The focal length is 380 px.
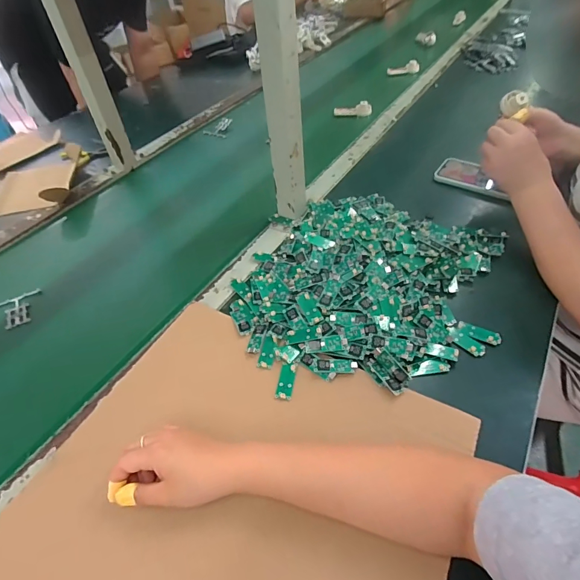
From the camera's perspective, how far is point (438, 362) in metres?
0.461

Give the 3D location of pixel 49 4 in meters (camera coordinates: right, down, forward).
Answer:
(-0.395, -0.470, 0.633)

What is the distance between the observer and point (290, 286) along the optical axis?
54.3 centimetres

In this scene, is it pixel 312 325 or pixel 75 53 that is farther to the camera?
pixel 75 53

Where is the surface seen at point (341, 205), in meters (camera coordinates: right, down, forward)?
(0.091, -0.150, 0.680)

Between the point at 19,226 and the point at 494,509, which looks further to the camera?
the point at 19,226

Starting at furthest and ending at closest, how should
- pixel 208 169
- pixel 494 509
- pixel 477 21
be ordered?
pixel 477 21, pixel 208 169, pixel 494 509

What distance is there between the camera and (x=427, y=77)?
1.108 metres

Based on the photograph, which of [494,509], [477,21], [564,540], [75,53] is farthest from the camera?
[477,21]

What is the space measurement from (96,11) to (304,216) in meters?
1.121

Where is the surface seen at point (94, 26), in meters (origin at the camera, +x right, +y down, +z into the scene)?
(-0.627, -0.844, 1.234)

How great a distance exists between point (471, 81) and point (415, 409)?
1060 millimetres

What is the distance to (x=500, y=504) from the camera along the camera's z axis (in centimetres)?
28.2

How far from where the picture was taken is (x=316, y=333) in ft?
1.554

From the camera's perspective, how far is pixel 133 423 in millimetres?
437

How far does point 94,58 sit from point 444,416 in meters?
0.825

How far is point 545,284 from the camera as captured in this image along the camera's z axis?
534mm

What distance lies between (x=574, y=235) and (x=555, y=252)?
0.108 feet

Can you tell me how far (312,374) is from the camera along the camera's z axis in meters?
0.461

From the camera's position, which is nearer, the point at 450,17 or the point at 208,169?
the point at 208,169

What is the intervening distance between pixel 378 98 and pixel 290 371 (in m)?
0.834

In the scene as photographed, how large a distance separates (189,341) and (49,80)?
1296 millimetres

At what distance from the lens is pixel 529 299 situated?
52.7cm
